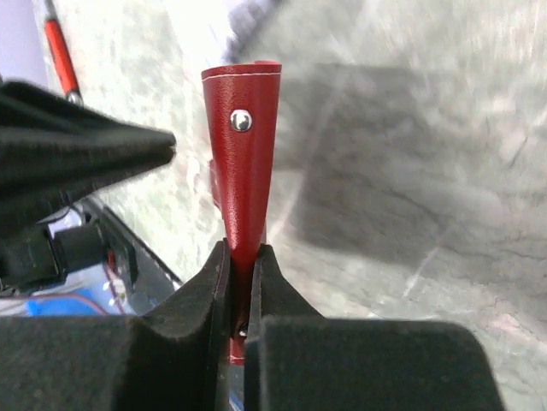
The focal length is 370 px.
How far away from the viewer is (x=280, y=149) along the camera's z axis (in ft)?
0.678

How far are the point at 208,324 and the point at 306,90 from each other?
0.139 meters

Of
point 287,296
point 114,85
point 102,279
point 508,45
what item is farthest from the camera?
point 102,279

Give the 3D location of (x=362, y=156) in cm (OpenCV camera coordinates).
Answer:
(4.0, -2.2, 16.6)

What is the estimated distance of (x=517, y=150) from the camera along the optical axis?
12.0 centimetres

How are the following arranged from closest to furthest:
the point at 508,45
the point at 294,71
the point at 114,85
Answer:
the point at 508,45, the point at 294,71, the point at 114,85

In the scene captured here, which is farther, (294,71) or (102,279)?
(102,279)

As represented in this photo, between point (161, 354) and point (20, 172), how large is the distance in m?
0.129

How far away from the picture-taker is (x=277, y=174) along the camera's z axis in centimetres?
21.4

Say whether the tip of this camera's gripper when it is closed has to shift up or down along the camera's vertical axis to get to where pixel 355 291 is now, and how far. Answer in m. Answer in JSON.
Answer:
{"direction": "down", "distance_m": 0.025}

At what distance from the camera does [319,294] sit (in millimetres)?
212

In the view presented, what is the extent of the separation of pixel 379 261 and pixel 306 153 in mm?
65

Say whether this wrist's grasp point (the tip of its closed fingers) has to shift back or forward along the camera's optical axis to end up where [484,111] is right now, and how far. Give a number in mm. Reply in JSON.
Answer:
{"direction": "back", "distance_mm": 24}

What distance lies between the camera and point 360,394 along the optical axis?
0.029 m

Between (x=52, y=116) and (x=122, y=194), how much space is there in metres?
0.289

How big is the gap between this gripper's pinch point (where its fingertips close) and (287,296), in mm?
61

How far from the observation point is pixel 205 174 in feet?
0.909

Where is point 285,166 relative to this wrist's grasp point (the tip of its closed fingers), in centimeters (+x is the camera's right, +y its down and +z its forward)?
(1.7, -4.0, 5.9)

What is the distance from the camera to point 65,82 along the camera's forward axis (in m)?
0.484

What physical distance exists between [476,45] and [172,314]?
0.404ft

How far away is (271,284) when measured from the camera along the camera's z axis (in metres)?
0.098

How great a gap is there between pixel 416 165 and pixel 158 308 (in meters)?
0.112

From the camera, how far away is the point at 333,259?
19.6 cm

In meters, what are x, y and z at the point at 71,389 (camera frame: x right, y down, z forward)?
(-0.016, 0.015, 0.029)

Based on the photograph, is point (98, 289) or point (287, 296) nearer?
point (287, 296)

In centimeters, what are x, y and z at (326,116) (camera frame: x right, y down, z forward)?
(2.5, -4.2, 17.6)
